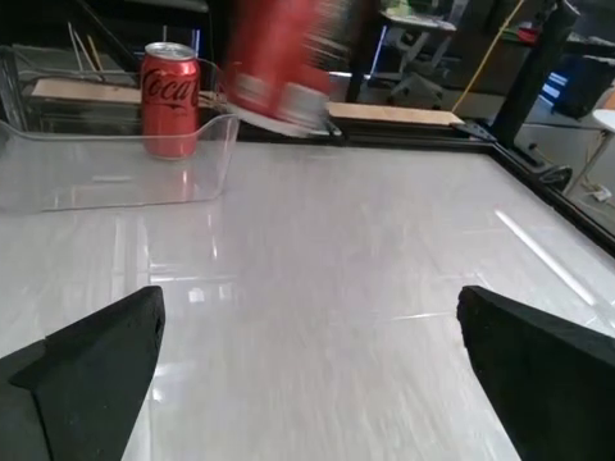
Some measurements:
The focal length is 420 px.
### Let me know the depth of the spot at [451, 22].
270.9 centimeters

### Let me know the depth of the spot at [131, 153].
39.1 centimeters

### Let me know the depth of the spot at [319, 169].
58.1 centimeters

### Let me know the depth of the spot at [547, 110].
408.1 centimeters

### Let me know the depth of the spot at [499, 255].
50.4 centimeters

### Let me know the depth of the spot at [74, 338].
7.2 centimeters

